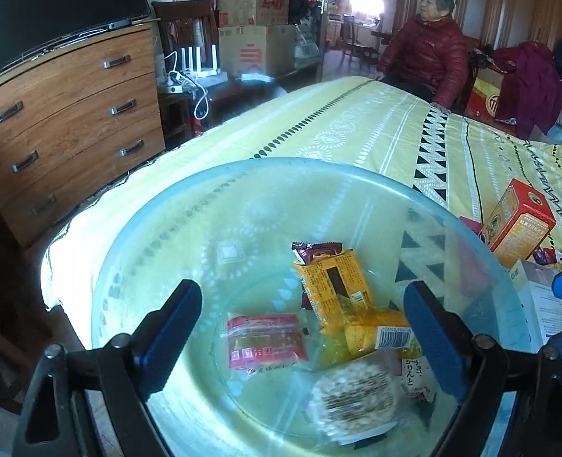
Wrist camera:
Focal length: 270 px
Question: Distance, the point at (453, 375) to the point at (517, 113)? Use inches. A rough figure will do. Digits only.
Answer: 72

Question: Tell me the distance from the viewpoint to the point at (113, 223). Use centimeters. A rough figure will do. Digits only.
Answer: 37

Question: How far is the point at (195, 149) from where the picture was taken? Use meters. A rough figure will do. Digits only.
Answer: 0.53

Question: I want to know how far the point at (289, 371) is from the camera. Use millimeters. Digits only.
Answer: 242

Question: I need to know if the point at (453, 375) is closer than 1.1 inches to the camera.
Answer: no

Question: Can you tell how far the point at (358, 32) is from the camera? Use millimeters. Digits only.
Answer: 3501

